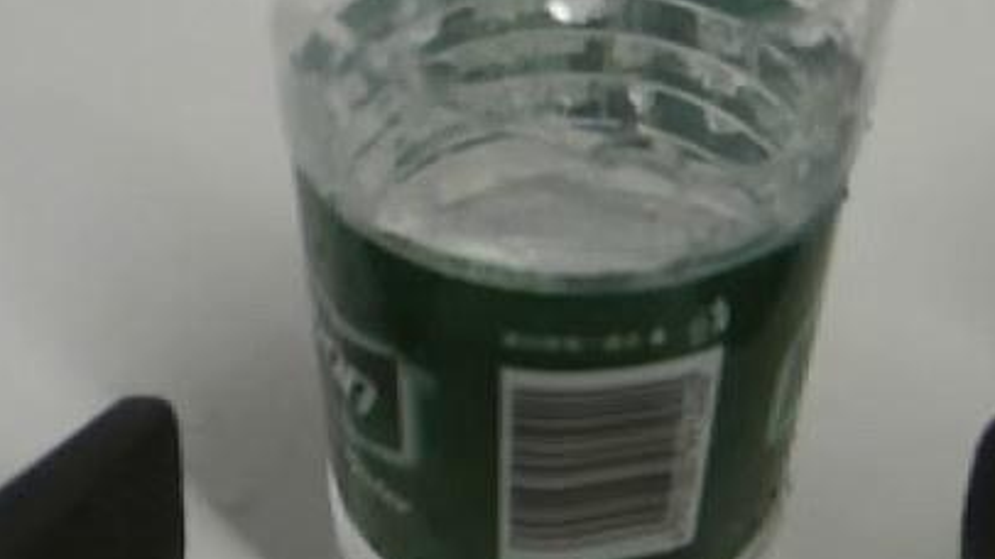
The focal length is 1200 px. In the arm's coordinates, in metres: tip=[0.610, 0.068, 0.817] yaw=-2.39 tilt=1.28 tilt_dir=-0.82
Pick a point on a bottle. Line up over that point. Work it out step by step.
Bottle: at (577, 329)
Where the gripper would land: (587, 461)
Error right in the image ≈ -0.001 m
Error up in the image ≈ -0.002 m
Image right, in the arm's axes = (cos(yaw), sin(yaw)) = (cos(-2.39), sin(-2.39)) = (-0.731, -0.683)
Image up, in the arm's axes = (-sin(yaw), cos(yaw)) = (0.683, -0.731)
Move = error right × image right + error up × image up = -0.001 × (-0.731, -0.683) + (-0.002) × (0.683, -0.731) = (-0.001, 0.002) m
New position = tip + move = (0.610, 0.068) + (-0.001, 0.002) = (0.609, 0.070) m
Distance to move = √((-0.001)² + 0.002²) = 0.002 m
Lined up already (within 0.02 m)? 0.002 < 0.02, so yes
